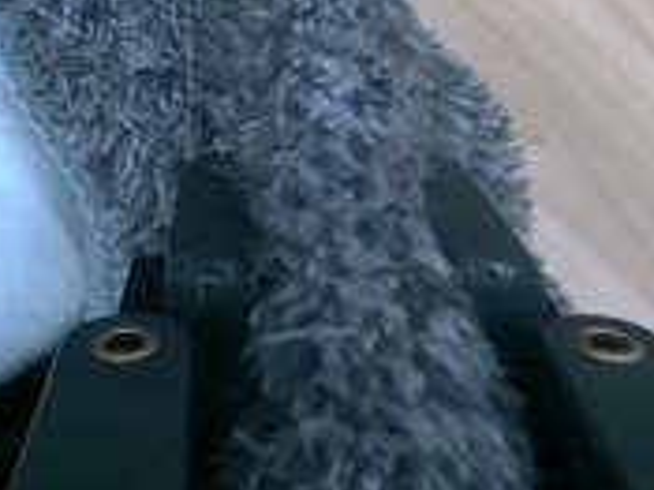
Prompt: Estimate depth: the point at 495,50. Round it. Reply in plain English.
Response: The camera sees the point at 495,50 at a depth of 25 cm.

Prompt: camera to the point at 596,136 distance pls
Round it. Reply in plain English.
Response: The camera sees the point at 596,136 at a depth of 24 cm.

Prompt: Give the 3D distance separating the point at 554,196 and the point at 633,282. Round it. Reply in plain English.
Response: The direct distance between the point at 554,196 and the point at 633,282 works out to 3 cm.

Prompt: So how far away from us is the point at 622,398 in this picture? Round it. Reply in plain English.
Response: The distance from the camera to the point at 622,398 is 7 cm.

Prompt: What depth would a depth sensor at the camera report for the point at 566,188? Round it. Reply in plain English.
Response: The estimated depth of the point at 566,188 from the camera is 24 cm.

